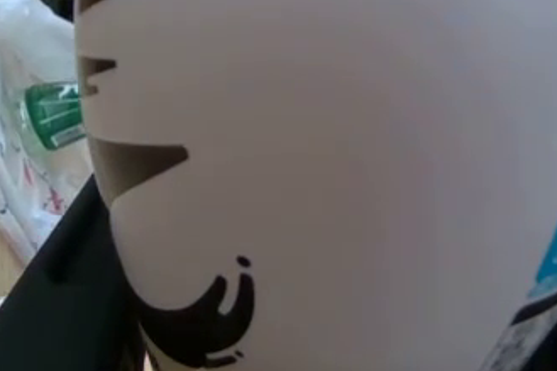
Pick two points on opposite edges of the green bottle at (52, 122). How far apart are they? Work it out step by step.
Actual size ≈ 6.6 cm
Opposite edges: (46, 83), (56, 148)
Apparent size = √((56 − 46)² + (148 − 83)²) = 66 px
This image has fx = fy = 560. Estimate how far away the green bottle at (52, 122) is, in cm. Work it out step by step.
Distance from the camera = focal length × actual size ÷ apparent size = 560 × 6.6 ÷ 66 = 56.0 cm
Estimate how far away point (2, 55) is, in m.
0.528
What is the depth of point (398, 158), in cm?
5.7
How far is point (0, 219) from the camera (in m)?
0.407
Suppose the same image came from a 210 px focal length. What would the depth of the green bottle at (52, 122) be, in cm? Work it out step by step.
Distance from the camera = focal length × actual size ÷ apparent size = 210 × 6.6 ÷ 66 = 21.0 cm
